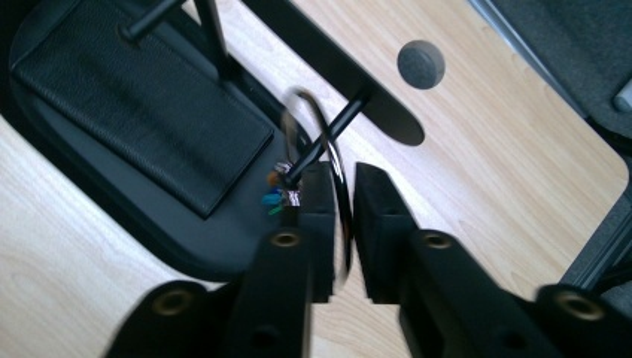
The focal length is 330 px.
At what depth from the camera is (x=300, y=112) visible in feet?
0.969

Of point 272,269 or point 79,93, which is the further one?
point 79,93

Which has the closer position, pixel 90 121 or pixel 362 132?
pixel 90 121

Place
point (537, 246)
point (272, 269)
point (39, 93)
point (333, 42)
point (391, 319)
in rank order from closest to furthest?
point (272, 269) < point (333, 42) < point (39, 93) < point (391, 319) < point (537, 246)

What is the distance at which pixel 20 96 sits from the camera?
0.261m

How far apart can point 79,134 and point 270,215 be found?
171 millimetres

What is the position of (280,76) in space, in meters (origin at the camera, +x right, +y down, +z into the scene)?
(-0.032, -0.093, 0.296)

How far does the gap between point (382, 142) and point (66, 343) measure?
12.43 inches

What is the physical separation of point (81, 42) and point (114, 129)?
71mm

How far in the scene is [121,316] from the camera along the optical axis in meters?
0.266

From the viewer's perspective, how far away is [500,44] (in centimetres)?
32.8

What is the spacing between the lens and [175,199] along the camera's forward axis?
275 millimetres

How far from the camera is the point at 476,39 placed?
32.4 centimetres

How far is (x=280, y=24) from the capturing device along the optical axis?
0.366ft

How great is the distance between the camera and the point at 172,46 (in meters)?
0.269

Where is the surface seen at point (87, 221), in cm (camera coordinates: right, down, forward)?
(-18.9, 3.5, 26.6)

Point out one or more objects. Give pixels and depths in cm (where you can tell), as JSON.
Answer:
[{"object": "thin key ring", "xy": [343, 202]}, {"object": "oval black tray", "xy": [90, 194], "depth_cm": 26.7}, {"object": "peg", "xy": [331, 134]}, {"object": "black rack bar", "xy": [336, 70], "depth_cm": 11.0}]

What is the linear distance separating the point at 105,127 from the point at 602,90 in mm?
1392
